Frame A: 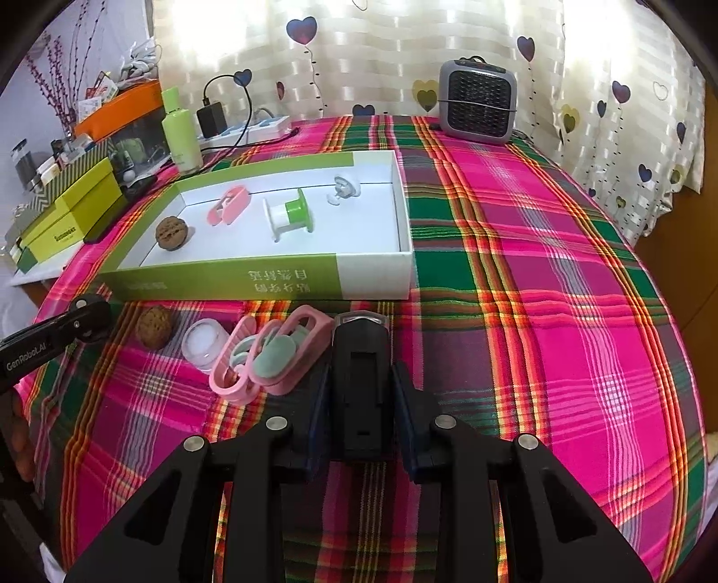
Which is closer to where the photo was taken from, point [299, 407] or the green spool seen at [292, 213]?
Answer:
Point [299, 407]
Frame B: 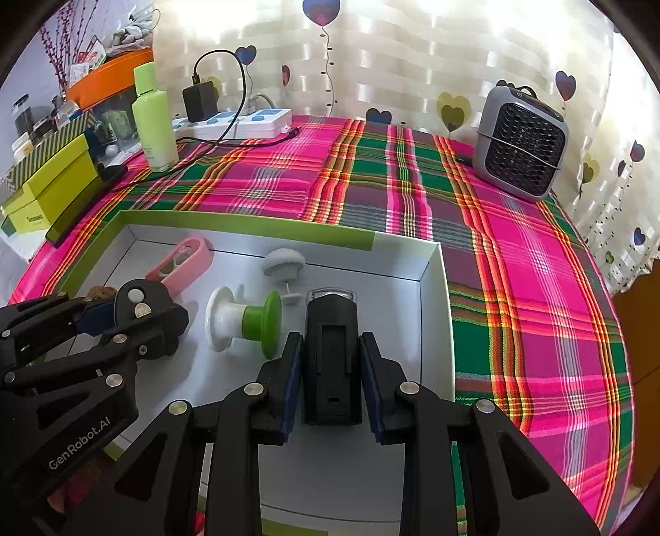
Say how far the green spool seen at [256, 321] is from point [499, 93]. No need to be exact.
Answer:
Around 0.32 m
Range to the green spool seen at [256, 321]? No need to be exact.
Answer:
Around 0.11 m
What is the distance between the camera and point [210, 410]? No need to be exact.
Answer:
Around 0.07 m
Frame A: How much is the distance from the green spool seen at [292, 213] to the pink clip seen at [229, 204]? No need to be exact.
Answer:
Around 0.08 m
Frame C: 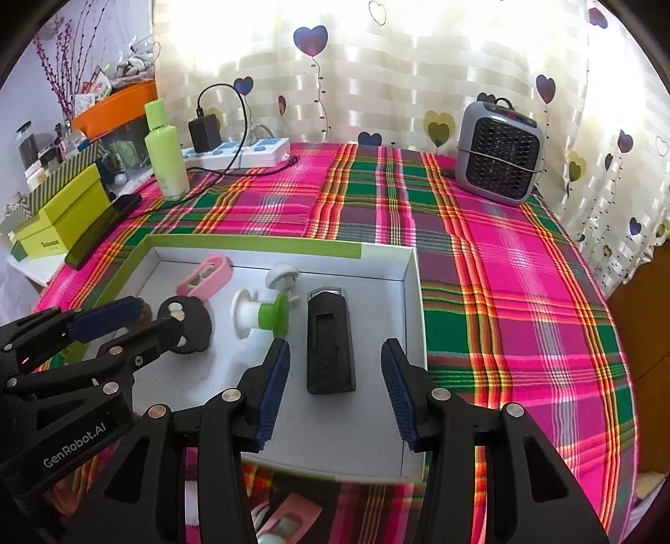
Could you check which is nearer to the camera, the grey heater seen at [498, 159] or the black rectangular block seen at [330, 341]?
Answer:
The black rectangular block
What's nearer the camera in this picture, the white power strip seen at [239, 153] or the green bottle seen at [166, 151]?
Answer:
The green bottle
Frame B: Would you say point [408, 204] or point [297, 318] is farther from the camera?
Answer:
Point [408, 204]
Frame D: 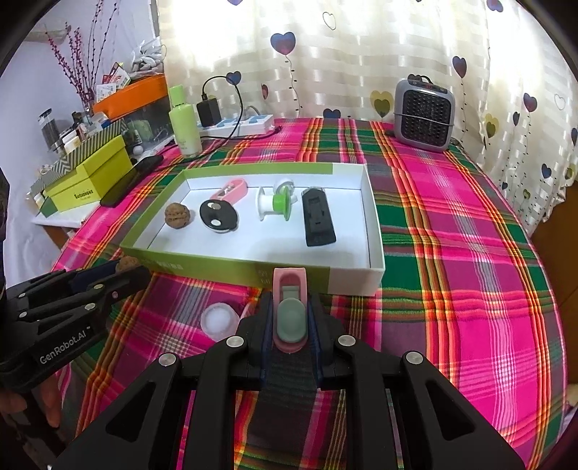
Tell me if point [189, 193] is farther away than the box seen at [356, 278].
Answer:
Yes
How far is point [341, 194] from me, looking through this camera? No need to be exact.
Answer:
Around 0.25 m
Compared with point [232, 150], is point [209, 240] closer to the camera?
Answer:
Yes
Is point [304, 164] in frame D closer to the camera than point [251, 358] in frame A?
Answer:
No
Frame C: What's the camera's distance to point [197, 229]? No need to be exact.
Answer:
Around 0.26 m
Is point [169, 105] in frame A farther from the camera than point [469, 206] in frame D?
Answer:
Yes
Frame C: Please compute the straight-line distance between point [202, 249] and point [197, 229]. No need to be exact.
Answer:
Around 0.07 m
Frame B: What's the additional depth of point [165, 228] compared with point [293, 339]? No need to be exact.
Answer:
Around 0.05 m
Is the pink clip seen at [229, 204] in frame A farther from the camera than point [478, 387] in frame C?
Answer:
Yes
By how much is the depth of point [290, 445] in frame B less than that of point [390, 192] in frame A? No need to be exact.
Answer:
0.14 m
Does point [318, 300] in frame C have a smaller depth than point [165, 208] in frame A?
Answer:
Yes
